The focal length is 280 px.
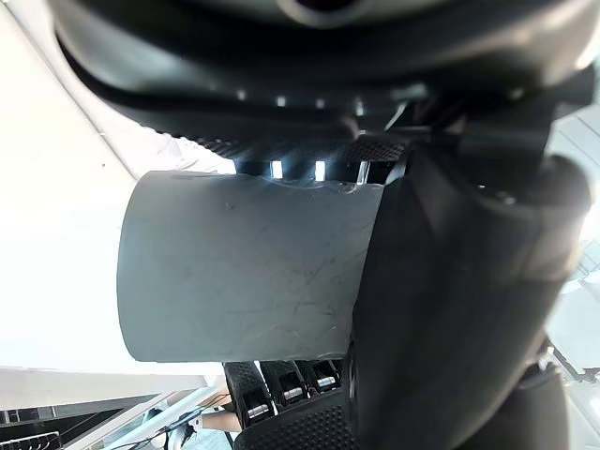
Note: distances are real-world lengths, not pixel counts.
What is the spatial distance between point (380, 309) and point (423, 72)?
0.045 metres

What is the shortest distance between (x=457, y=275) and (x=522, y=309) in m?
0.011

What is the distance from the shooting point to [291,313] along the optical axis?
0.258 ft

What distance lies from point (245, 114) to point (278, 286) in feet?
0.149

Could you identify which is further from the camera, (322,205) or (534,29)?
(322,205)

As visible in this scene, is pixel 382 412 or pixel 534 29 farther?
pixel 382 412

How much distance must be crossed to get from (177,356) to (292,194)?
60 mm

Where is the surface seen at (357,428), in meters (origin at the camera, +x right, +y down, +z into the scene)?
(0.011, 0.050, 0.073)

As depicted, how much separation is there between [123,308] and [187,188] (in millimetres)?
39

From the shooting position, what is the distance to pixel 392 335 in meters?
0.058

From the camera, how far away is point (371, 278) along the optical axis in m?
0.064

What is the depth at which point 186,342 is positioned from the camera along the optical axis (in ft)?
0.265

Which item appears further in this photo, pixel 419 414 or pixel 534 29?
pixel 419 414

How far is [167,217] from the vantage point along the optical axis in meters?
0.081

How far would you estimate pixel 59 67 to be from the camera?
464 mm

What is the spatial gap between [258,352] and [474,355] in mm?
58

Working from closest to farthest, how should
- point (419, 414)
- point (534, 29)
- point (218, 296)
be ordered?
point (534, 29) → point (419, 414) → point (218, 296)

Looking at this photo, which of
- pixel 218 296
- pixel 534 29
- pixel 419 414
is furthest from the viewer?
pixel 218 296

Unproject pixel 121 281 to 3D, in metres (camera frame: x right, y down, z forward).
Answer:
(-0.053, 0.012, 0.077)

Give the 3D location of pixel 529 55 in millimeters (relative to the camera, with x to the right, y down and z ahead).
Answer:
(30, -25, 39)

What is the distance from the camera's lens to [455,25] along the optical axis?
0.122 ft

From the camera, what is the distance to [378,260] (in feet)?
0.204

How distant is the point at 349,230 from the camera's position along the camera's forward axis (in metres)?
0.083
